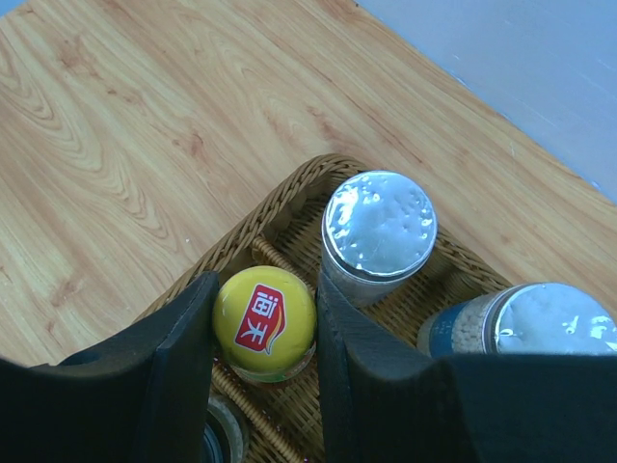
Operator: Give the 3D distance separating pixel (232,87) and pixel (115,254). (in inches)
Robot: That's roughly 8.0in.
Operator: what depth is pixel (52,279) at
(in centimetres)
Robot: It's 36.0cm away.
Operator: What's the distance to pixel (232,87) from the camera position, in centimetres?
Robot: About 42.4cm.
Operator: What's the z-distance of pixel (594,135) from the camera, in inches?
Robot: Around 14.1in.
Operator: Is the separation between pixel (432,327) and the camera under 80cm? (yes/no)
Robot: yes
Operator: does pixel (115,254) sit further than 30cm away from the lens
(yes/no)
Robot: yes
